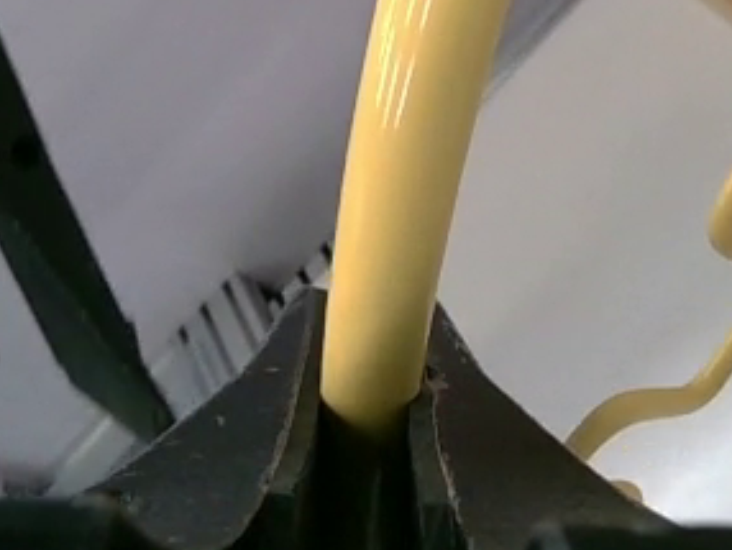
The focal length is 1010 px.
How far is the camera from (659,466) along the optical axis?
58.6cm

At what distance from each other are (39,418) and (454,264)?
41.4cm

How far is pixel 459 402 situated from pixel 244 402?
0.021 meters

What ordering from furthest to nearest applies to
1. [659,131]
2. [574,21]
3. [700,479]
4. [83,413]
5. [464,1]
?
[83,413], [574,21], [659,131], [700,479], [464,1]

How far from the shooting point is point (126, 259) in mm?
836

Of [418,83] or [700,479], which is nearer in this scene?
[418,83]

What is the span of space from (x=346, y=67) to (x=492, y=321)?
246 millimetres

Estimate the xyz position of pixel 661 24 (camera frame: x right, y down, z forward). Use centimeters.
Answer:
(21.0, -17.8, 69.3)

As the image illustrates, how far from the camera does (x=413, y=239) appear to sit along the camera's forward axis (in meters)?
0.093

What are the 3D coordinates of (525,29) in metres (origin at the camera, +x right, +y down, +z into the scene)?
(0.127, -0.195, 0.779)

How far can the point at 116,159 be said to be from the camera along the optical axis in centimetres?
77.1

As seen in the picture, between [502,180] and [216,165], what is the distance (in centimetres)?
23.5

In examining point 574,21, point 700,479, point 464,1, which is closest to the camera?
point 464,1

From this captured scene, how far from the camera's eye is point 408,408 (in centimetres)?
9.8

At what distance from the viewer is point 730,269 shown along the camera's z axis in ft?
1.962

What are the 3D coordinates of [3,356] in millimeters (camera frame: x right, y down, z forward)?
(-300, 66, 851)

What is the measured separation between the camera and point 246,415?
0.311ft

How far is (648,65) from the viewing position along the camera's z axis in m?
0.687

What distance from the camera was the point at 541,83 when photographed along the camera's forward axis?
74.7cm

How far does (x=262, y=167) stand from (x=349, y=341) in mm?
745

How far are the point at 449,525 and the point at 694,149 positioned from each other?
0.617 m

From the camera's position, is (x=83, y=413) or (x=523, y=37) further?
(x=83, y=413)

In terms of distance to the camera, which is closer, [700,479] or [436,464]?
[436,464]
